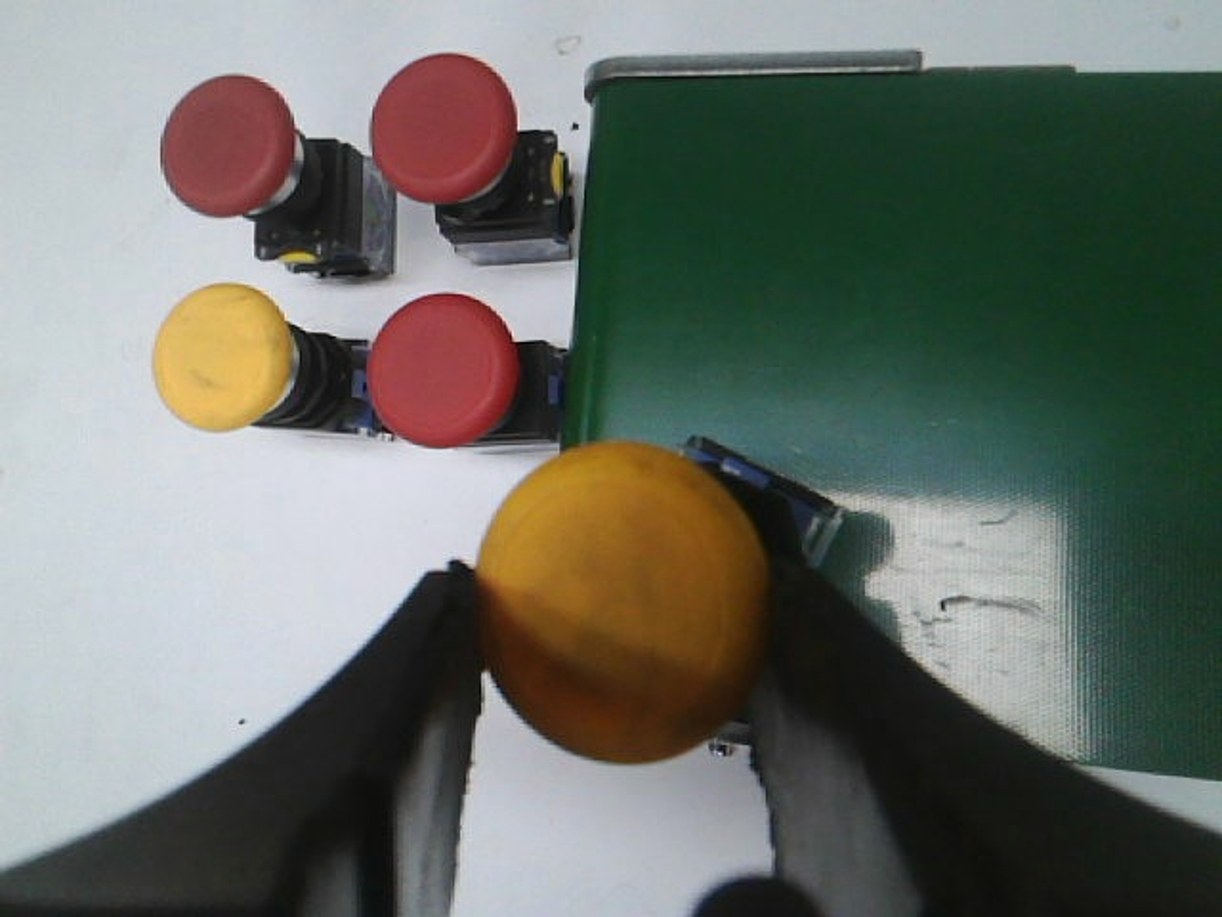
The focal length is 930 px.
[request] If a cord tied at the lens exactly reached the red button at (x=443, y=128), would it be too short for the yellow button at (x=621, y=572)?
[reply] no
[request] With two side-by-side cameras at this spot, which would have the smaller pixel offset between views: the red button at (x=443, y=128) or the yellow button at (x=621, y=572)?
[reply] the red button
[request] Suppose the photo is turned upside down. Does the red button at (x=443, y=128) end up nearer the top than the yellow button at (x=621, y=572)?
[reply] no
